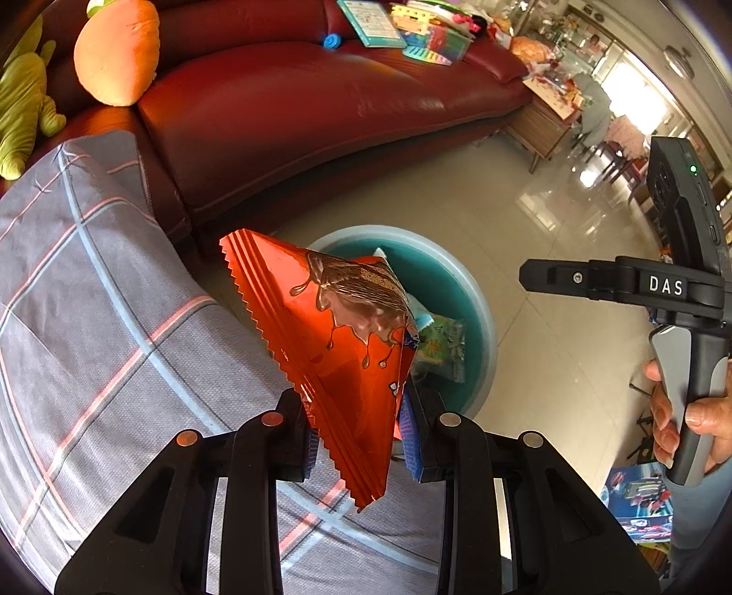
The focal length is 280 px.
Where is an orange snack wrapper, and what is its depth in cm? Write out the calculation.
Pixel: (338, 348)
Edges: (286, 376), (409, 309)
Span in pixels = sqrt((409 - 286)^2 + (376 - 309)^2) = 140 px
Real span: about 4.1 cm
Distance from the camera = focal length * real span / span in pixels = 280 * 4.1 / 140 = 8.2 cm
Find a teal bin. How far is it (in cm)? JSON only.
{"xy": [476, 311], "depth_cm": 29.9}
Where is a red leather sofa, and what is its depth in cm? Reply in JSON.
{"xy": [297, 105], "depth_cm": 41.8}
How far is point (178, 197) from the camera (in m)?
0.329
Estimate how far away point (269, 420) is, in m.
0.074
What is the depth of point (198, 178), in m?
0.342
